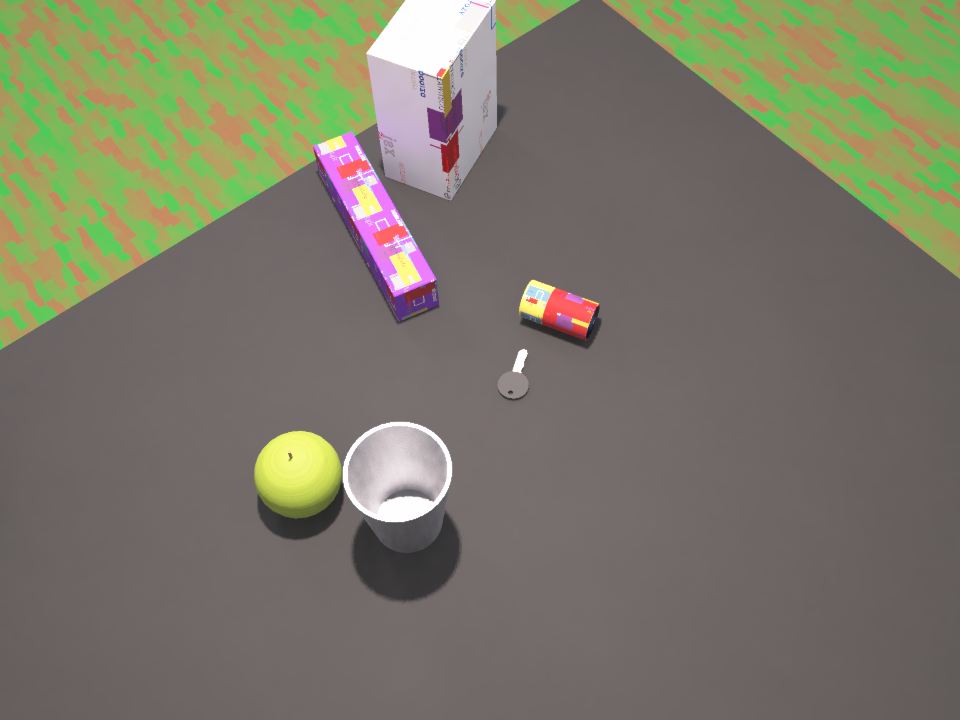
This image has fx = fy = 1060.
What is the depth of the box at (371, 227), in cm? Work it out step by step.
Real size ≈ 4.5 cm
Opposite edges: (353, 237), (398, 213)
Size in pixels = √((398 − 353)² + (237 − 213)²) = 51 px
Depth = focal length × real size ÷ size in pixels = 1060 × 4.5 ÷ 51 = 93.5 cm
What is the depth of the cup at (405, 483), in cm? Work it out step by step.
Real size ≈ 9.2 cm
Opposite edges: (368, 431), (439, 531)
Size in pixels = √((439 − 368)² + (531 − 431)²) = 123 px
Depth = focal length × real size ÷ size in pixels = 1060 × 9.2 ÷ 123 = 79.3 cm
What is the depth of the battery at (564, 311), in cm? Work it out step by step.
Real size ≈ 6.3 cm
Opposite edges: (523, 296), (594, 322)
Size in pixels = √((594 − 523)² + (322 − 296)²) = 76 px
Depth = focal length × real size ÷ size in pixels = 1060 × 6.3 ÷ 76 = 87.9 cm
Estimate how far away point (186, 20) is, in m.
2.21
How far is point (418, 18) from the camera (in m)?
0.88
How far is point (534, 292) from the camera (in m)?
0.89
